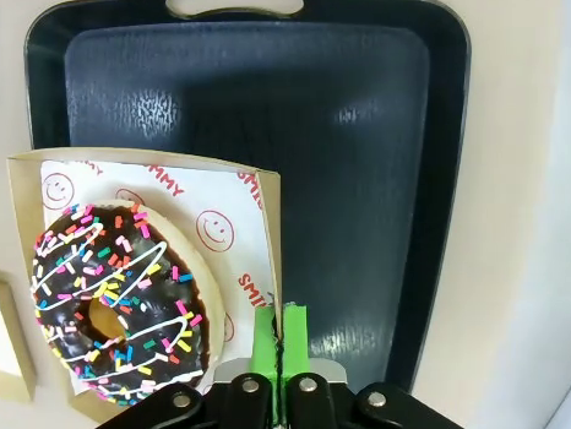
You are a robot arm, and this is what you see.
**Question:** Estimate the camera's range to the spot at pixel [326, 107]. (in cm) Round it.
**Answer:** 28 cm

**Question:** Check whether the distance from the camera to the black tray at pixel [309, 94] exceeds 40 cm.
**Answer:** No

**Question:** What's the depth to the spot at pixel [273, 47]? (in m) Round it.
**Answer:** 0.27 m

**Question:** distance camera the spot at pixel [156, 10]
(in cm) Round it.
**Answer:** 25 cm

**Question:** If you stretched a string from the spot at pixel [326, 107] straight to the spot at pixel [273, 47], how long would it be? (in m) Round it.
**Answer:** 0.05 m

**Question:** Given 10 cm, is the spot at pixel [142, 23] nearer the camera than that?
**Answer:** No

